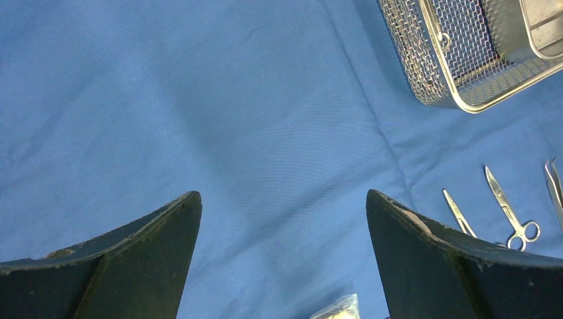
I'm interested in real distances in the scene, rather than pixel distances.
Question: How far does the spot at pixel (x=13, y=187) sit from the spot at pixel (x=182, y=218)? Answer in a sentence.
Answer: Between the spot at pixel (x=182, y=218) and the spot at pixel (x=13, y=187), the distance is 25.1 cm.

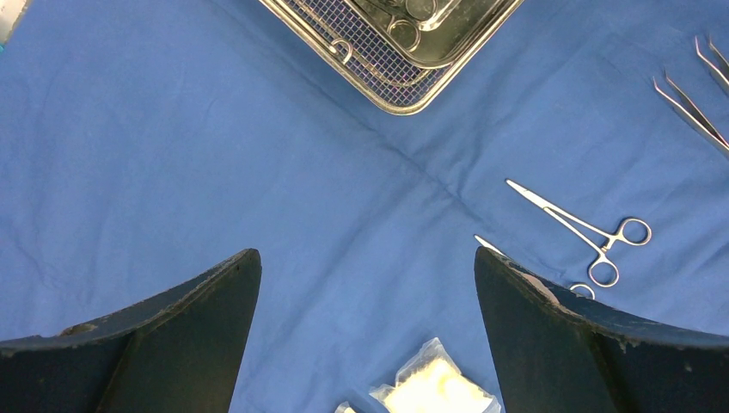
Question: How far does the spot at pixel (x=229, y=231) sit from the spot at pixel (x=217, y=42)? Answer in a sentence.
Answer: Between the spot at pixel (x=217, y=42) and the spot at pixel (x=229, y=231), the distance is 17.3 cm.

